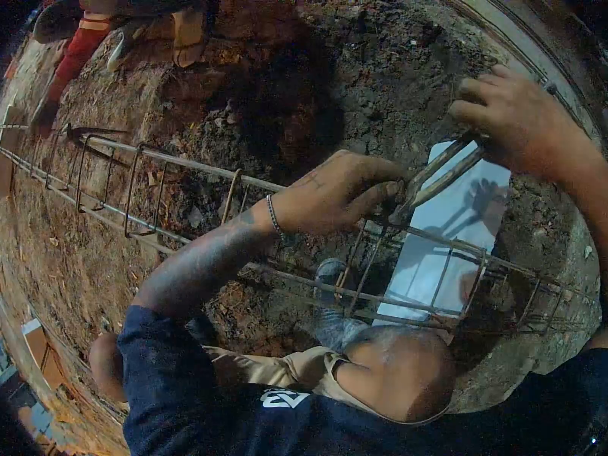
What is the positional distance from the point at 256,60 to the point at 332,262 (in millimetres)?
548

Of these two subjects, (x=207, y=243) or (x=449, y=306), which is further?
(x=449, y=306)

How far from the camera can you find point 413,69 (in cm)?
47.4

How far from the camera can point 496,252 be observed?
0.548 metres

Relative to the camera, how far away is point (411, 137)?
50.4cm

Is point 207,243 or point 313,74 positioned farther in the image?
point 313,74

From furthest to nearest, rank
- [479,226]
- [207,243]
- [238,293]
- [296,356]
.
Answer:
[238,293], [296,356], [479,226], [207,243]

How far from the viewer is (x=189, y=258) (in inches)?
8.27

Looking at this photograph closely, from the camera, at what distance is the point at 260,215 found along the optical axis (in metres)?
0.212

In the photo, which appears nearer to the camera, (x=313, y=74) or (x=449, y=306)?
(x=449, y=306)

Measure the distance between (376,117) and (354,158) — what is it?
37.7 cm

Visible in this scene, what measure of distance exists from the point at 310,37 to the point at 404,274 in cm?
65.9

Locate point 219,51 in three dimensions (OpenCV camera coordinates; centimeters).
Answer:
(-25.5, -49.9, 49.4)

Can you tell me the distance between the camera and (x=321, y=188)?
0.198 meters

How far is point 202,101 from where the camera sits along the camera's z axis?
52.1cm

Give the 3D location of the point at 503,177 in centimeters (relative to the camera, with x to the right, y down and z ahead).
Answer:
(39.2, -10.0, 32.8)

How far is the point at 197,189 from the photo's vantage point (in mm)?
537

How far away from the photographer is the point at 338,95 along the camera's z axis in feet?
1.604

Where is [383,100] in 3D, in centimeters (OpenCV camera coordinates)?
(18.8, -31.0, 48.3)

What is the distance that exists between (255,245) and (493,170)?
1.852 feet

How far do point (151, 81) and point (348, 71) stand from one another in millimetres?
611

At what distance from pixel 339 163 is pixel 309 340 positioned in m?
0.566

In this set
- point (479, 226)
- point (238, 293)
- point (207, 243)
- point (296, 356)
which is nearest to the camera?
point (207, 243)
